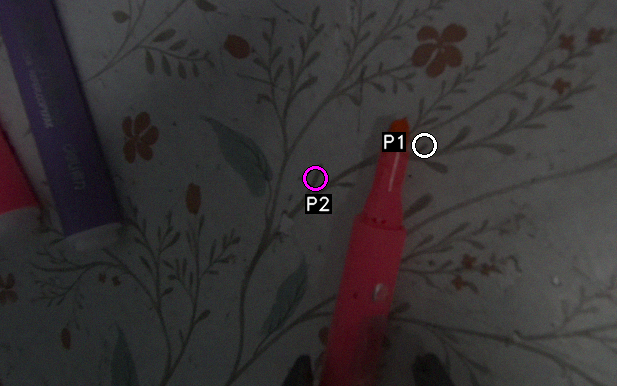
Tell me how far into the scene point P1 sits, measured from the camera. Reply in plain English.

Point P1 has a depth from the camera of 9.0 cm.

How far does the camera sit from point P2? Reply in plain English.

Along the camera's viewing axis, point P2 is 10.5 cm out.

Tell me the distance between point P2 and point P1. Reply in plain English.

Going straight from point P2 to point P1 covers 3.4 cm.

